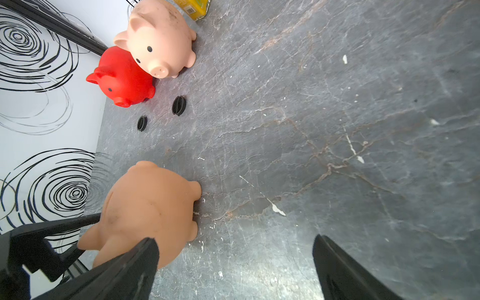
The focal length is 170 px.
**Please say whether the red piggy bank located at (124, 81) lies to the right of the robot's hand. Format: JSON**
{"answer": false}

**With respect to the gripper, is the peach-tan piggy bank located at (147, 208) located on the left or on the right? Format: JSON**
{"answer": "left"}

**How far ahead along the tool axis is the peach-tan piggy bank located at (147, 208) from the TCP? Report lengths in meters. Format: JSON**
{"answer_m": 0.069}

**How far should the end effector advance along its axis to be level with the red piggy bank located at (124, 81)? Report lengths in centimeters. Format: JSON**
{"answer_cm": 29.8}

